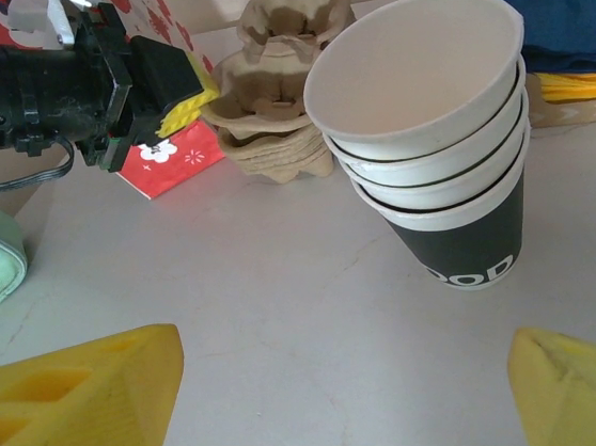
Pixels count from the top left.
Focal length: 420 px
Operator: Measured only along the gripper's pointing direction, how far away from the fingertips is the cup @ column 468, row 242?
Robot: Around 4.1 inches forward.
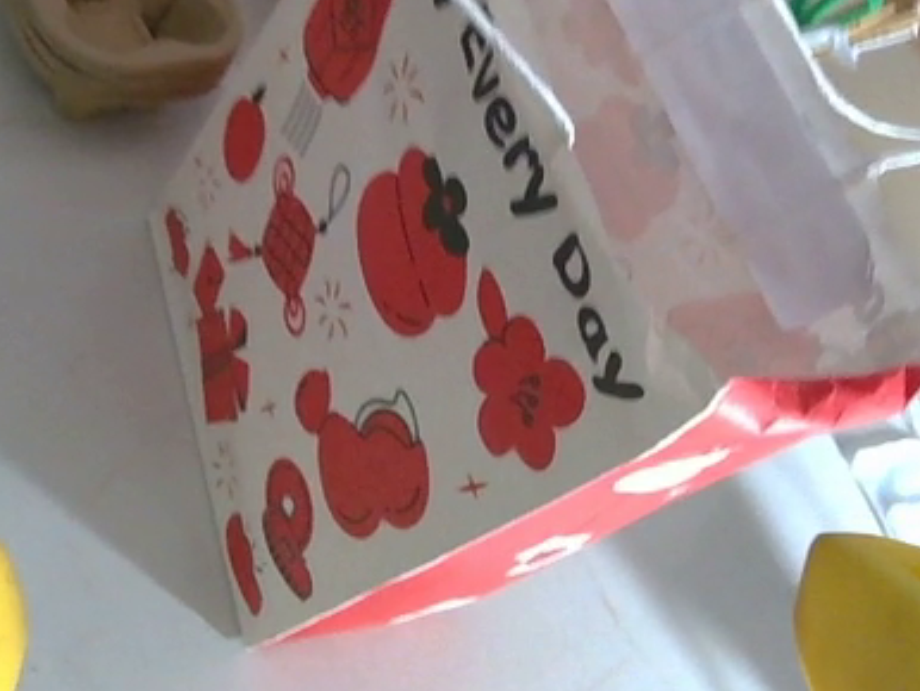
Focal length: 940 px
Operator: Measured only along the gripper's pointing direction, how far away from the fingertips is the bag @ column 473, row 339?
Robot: Around 6.0 inches forward.
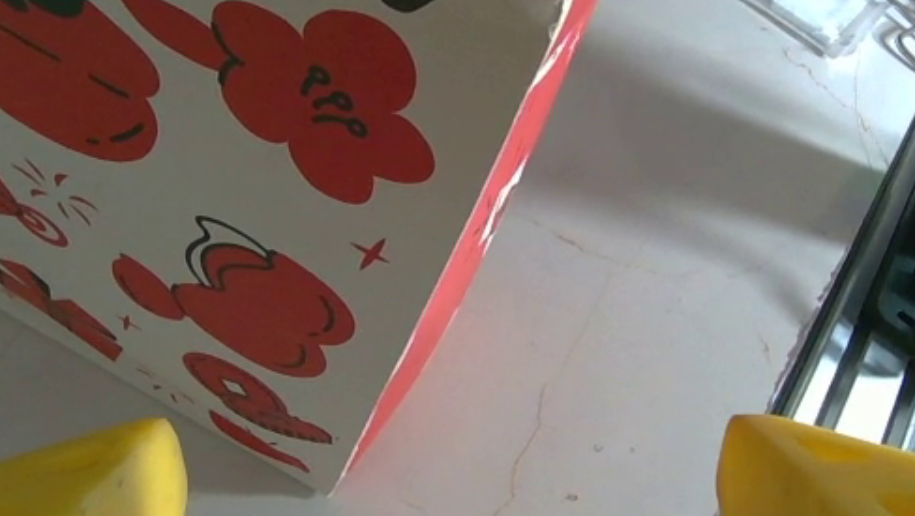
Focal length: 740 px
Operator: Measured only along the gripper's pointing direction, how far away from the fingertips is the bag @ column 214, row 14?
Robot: Around 1.7 inches forward.
